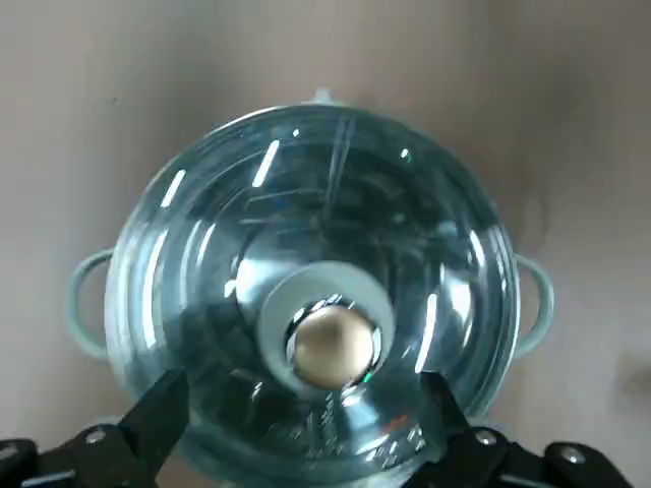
Q: How much distance separates the camera from the spot at pixel x=592, y=405 (cm)? Write numbers in words.
A: Forty centimetres
Q: Given 30 centimetres, is the spot at pixel x=148, y=197 nearer the camera than that?
A: Yep
Q: Let me know the depth of the round knob. Measure in cm. Write numbers in words.
A: Eighteen centimetres
